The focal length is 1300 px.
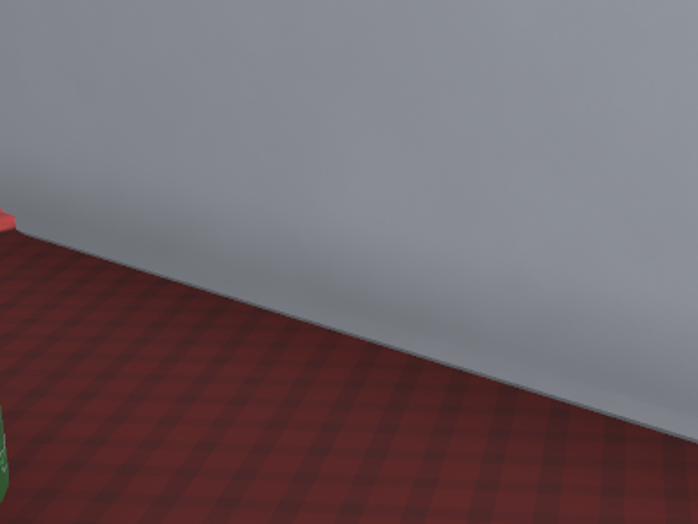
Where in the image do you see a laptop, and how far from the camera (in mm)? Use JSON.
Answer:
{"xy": [480, 55], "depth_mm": 280}

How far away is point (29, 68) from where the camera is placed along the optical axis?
42.6cm

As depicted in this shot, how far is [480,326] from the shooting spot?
0.332 metres

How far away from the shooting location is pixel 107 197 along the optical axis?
43.7 cm

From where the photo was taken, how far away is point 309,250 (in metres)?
0.369

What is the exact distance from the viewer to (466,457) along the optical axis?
0.297m

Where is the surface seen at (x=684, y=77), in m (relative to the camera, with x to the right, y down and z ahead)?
(0.064, -0.035, 0.244)

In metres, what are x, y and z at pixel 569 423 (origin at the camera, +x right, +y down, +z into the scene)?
(0.053, 0.039, 0.312)

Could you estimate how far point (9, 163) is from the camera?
475mm

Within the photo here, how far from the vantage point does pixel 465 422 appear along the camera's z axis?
31.6 centimetres

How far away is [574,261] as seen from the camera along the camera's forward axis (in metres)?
0.294
